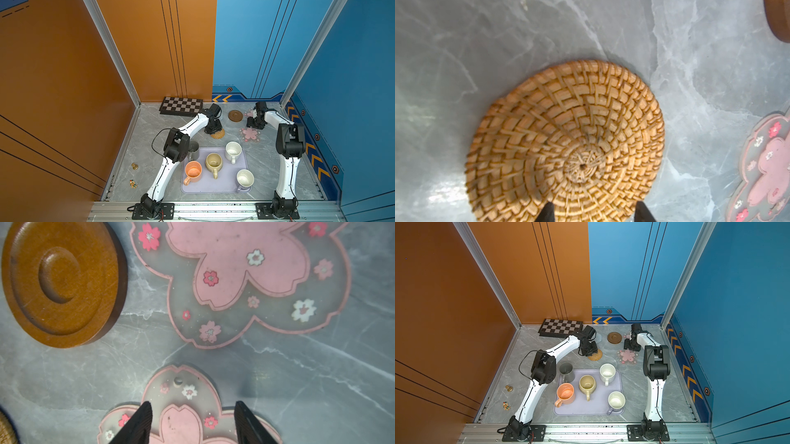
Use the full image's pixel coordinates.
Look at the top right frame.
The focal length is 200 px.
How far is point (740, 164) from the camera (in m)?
0.182
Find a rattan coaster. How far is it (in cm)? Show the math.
Pixel: (564, 140)
Endpoints: (476, 219), (655, 98)
Size in pixels = √((655 - 476)² + (219 - 98)²) = 216 px
True size ≈ 10.6 cm
Distance = focal length · true size / size in pixels = 200 · 10.6 / 216 = 9.8 cm
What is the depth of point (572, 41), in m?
0.092
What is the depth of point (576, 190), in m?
0.109
